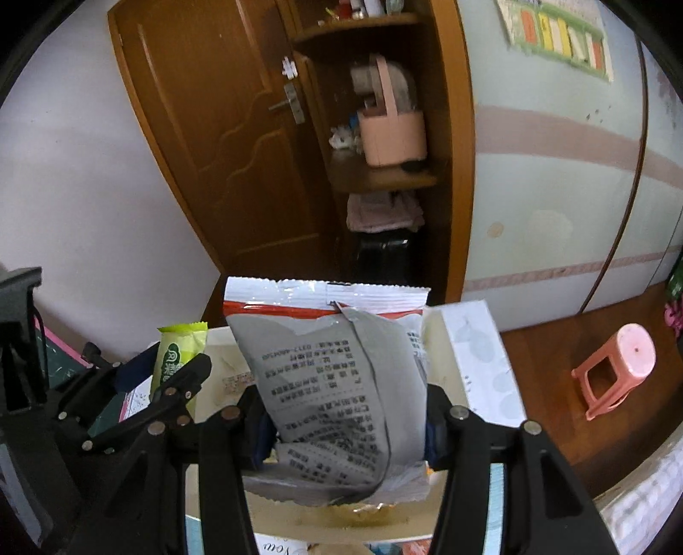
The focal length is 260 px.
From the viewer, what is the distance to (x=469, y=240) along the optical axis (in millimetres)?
637

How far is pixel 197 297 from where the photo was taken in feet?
4.42

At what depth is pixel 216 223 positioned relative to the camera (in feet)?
4.41

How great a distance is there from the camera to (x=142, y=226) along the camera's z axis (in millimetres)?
945

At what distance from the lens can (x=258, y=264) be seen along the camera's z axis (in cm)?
156.9

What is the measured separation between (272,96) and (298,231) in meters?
0.74

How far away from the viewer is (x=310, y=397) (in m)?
0.07

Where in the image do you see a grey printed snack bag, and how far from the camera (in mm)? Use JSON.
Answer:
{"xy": [342, 384], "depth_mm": 73}

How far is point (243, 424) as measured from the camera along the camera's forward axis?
7.2cm

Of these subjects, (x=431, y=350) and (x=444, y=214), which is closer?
(x=431, y=350)

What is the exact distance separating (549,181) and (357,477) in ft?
2.54

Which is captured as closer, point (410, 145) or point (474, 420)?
point (474, 420)

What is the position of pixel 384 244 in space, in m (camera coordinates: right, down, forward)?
(0.157, -0.182, 0.940)

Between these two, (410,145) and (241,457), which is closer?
(241,457)

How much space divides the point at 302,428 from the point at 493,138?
0.64 m

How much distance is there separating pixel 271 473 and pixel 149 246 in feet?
4.37

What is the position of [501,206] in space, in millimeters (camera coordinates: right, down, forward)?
(418, -228, 564)

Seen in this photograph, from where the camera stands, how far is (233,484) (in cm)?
4.6
